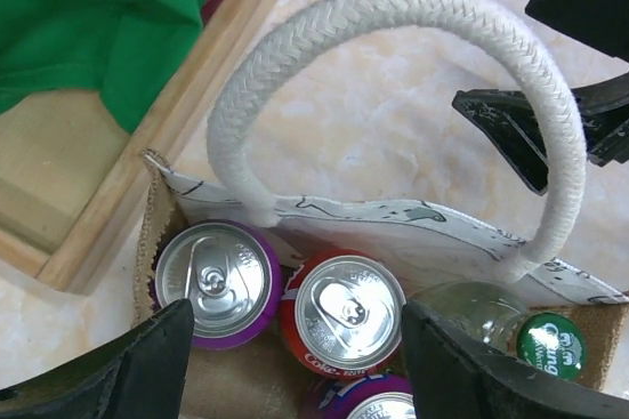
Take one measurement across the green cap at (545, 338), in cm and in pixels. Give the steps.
Actual size ≈ 2.5 cm
Opposite edges: (522, 327), (585, 359)
Apparent size = sqrt((585 - 522)^2 + (359 - 327)^2) = 71 px
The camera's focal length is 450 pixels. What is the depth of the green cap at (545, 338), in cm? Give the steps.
Depth = focal length * actual size / apparent size = 450 * 2.5 / 71 = 15.8 cm
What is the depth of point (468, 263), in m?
0.223
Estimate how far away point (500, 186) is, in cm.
35.5
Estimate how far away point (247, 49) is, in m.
0.350
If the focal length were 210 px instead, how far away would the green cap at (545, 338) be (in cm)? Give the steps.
Depth = focal length * actual size / apparent size = 210 * 2.5 / 71 = 7.4 cm
